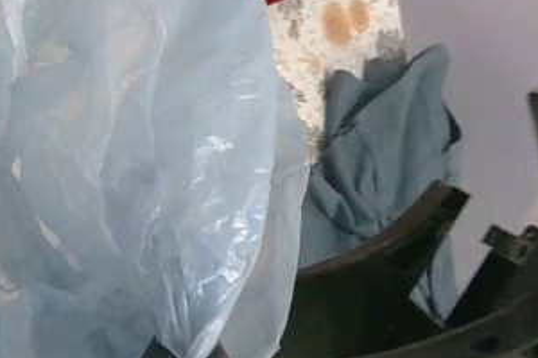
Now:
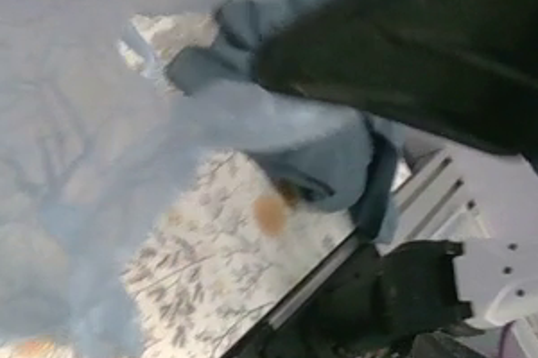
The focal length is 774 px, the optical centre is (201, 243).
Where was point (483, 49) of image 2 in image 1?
moved
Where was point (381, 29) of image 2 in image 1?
moved
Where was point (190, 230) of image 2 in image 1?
out of view
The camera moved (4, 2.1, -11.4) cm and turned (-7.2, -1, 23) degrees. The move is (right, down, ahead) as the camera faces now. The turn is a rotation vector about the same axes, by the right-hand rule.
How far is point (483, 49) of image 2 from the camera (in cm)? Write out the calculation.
In image 1: it moved, so can't triangulate
Depth by eye: about 20.0 cm
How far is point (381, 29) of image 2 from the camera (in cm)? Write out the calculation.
In image 1: it moved, so can't triangulate
Depth by eye: about 19.5 cm
